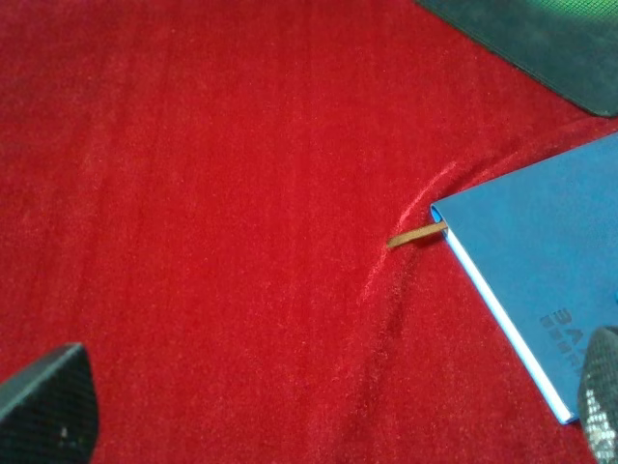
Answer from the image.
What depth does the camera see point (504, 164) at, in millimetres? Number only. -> 427
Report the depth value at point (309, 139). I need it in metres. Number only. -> 0.444
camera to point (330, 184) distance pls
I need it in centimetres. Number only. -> 41.9
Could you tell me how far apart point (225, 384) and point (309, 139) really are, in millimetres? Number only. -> 198
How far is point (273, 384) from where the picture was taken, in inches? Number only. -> 13.1
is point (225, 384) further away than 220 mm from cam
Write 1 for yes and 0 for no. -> 1
